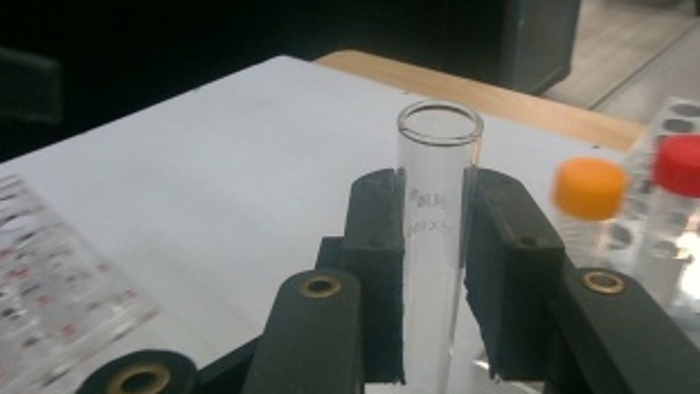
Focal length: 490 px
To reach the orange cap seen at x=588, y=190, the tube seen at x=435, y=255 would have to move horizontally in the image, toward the right.
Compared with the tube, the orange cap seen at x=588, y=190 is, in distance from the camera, farther.
